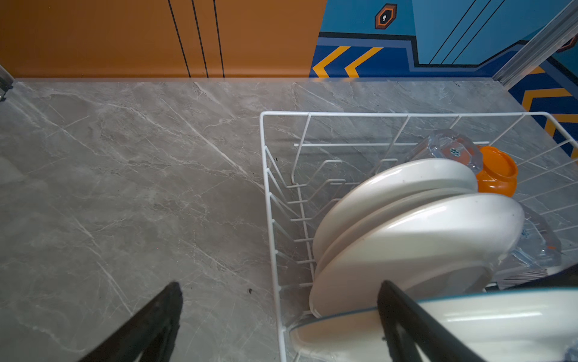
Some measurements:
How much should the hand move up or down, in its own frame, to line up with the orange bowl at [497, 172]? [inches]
1.3 inches down
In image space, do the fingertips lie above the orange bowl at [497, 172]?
No
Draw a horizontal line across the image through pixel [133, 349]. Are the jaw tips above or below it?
Above
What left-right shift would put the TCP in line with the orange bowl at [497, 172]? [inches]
12.1 inches to the right
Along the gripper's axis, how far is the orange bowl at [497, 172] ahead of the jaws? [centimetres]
About 19.3 centimetres
